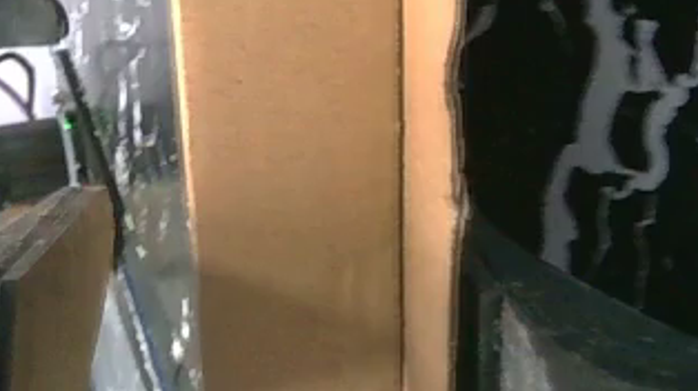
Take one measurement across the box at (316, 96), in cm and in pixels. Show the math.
True size: about 3.5 cm
Edge pixels: (181, 102), (450, 91)
Size in pixels = sqrt((450 - 181)^2 + (102 - 91)^2) = 269 px
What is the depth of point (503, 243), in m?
0.11
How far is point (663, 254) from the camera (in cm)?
13.3
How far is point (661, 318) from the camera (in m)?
0.14
